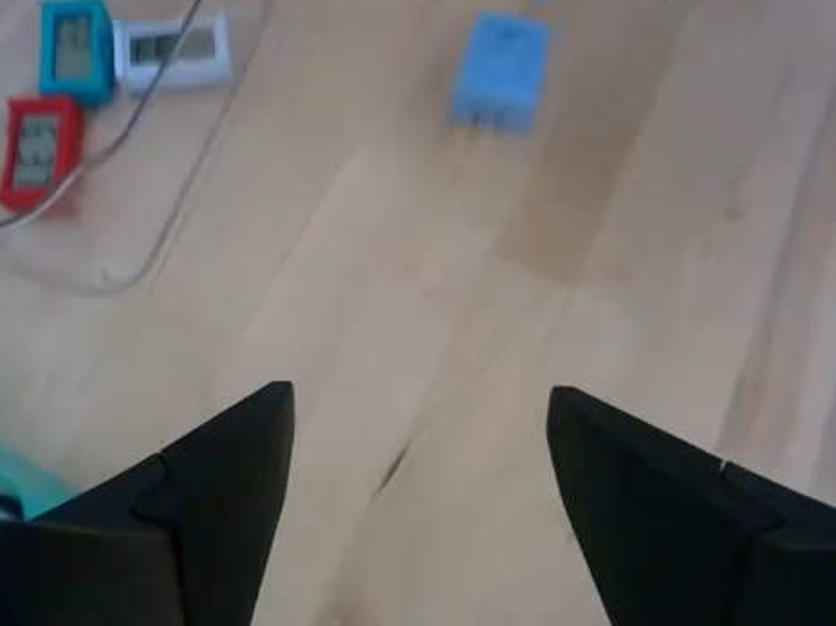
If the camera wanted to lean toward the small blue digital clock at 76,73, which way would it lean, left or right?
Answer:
left
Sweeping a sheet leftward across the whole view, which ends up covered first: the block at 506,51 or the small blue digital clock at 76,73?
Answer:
the block
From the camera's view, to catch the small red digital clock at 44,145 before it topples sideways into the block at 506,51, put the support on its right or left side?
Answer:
right
